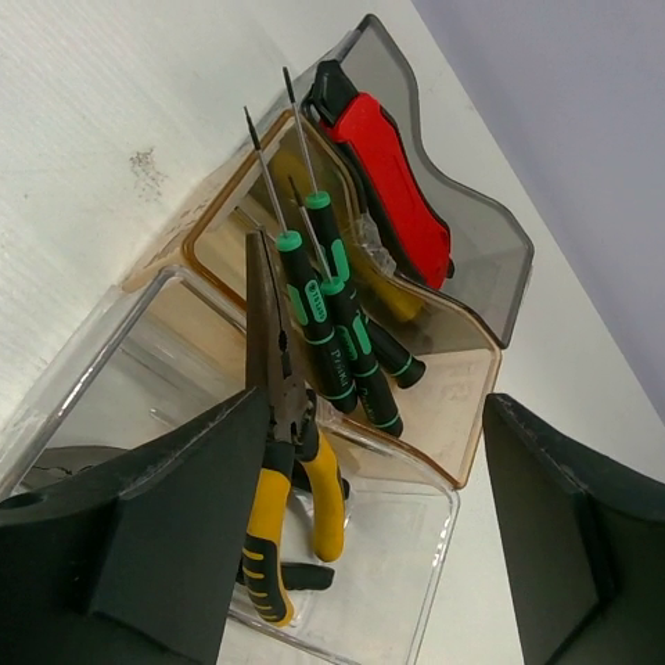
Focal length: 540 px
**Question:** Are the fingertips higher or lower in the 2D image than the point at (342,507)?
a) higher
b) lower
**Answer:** a

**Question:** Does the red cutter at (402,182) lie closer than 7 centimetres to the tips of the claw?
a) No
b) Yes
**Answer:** a

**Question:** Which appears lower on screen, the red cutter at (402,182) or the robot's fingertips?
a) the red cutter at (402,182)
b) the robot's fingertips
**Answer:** b

